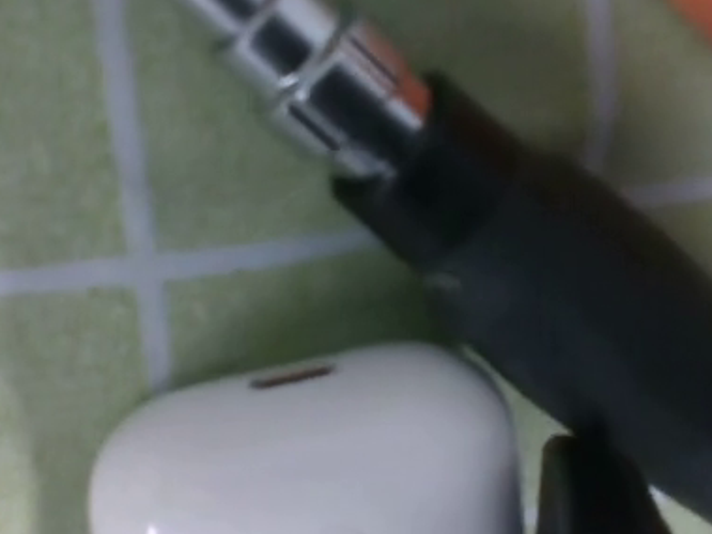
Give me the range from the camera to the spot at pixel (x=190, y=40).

10.5 cm

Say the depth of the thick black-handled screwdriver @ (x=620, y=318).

10.8 cm

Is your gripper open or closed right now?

I can't tell from this picture, because my gripper isn't clearly visible.

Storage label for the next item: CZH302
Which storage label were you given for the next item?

The storage label is CZH302.

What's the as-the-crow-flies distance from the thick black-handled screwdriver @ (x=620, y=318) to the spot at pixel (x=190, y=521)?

4.5 cm

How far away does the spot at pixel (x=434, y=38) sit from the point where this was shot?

11.0 cm

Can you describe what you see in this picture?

I see a close-up of a smooth, rounded white object and a thick black-handled tool with a shiny metal shaft, both on a green surface with a pale grid of lines.

